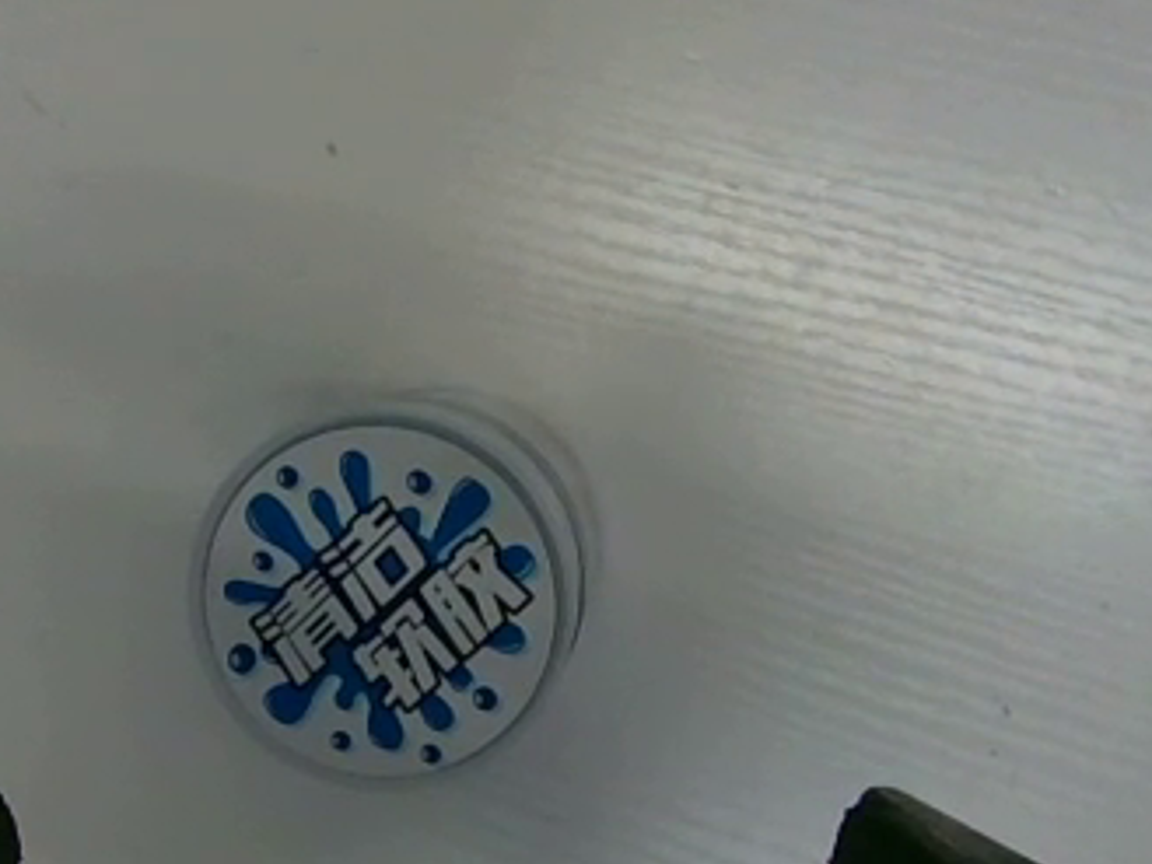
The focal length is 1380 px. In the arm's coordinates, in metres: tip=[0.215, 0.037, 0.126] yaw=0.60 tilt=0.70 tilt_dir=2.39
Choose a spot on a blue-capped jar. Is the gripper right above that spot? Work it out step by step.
Blue-capped jar: pixel (397, 554)
Going straight down, the gripper lands at: (509, 669)
Offset right in the picture ≈ -0.018 m
Offset up in the picture ≈ 0.018 m
Picture right, in the arm's axes = (cos(yaw), sin(yaw)) = (cos(0.60), sin(0.60)) = (0.825, 0.565)
Picture up, in the arm's axes = (-sin(yaw), cos(yaw)) = (-0.565, 0.825)
Move = offset right * picture right + offset up * picture up = -0.018 * (0.825, 0.565) + 0.018 * (-0.565, 0.825) = (-0.025, 0.005) m
New position = tip + move = (0.215, 0.037) + (-0.025, 0.005) = (0.190, 0.042) m
Distance to move = sqrt((-0.025)^2 + 0.005^2) = 0.025 m
Lined up (within 0.02 m)? 0.025 >= 0.02, so no
